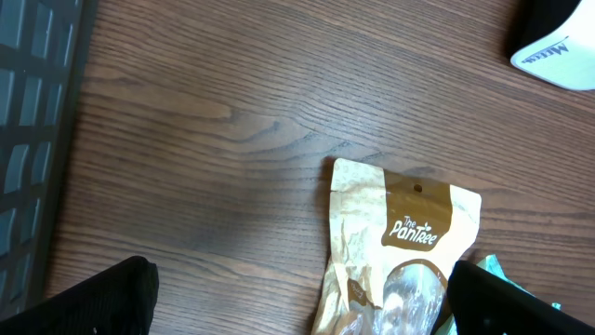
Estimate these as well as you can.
Q1. Which of the white scanner at pixel (558, 46) or the brown Pantree pouch at pixel (395, 251) leaves more empty space between itself and the bottom of the image?
A1. The white scanner.

Q2. If only the left half of the picture were blacked out, would the white scanner at pixel (558, 46) be mostly blacked out too?
A2. No.

Q3. If the hand sits mid-frame, which side of it, left or right, has less room to spare because of the brown Pantree pouch at pixel (395, 251)?
A3. Right.

Q4. If you traced a finger across the picture starting from its left side, would it hit the brown Pantree pouch at pixel (395, 251) after the white scanner at pixel (558, 46)?
A4. No.

Q5. Looking from the bottom of the picture upward, is the brown Pantree pouch at pixel (395, 251) seen earlier than the white scanner at pixel (558, 46)?
A5. Yes.

